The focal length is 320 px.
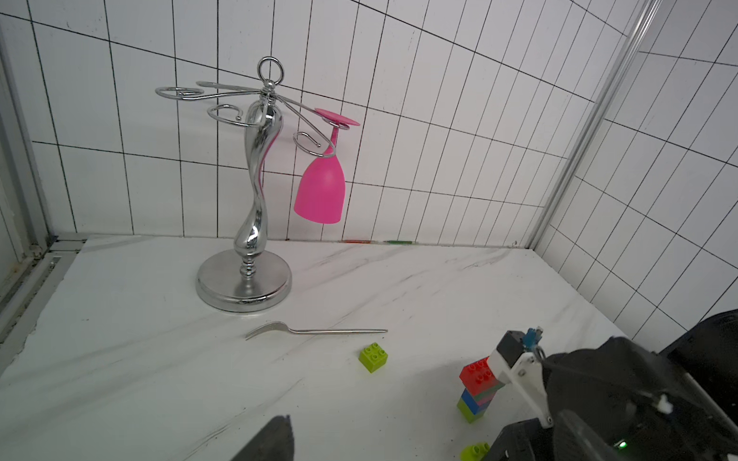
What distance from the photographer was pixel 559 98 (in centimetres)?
80.0

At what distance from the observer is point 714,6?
624mm

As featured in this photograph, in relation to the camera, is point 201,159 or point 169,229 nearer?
point 201,159

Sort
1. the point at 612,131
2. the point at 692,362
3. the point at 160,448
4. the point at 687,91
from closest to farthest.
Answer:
the point at 692,362 < the point at 160,448 < the point at 687,91 < the point at 612,131

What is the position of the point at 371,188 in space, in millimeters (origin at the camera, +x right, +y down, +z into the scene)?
(13, -94, 783)

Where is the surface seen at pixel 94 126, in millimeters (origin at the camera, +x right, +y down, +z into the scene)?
(-425, -152, 586)

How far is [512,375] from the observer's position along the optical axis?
29.8 centimetres

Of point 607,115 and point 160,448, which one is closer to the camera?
point 160,448

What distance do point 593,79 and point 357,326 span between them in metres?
0.86

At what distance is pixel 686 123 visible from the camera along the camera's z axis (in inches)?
25.99

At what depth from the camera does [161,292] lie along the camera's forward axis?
20.88 inches

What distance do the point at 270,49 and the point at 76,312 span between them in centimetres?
46.3

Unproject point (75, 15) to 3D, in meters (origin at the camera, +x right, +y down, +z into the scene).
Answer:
(-0.398, -0.276, 0.524)

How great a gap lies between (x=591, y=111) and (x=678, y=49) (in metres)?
0.21

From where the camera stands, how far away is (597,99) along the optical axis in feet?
2.72

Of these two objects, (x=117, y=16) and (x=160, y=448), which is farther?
(x=117, y=16)

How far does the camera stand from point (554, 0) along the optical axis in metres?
0.67

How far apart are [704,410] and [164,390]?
0.51m

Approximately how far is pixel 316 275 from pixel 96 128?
40.6cm

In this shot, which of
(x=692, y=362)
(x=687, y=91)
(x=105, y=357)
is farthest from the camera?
(x=687, y=91)

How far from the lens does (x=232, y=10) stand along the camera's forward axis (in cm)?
55.8

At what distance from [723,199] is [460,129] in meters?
0.59

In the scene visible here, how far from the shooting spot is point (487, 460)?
29.6 cm
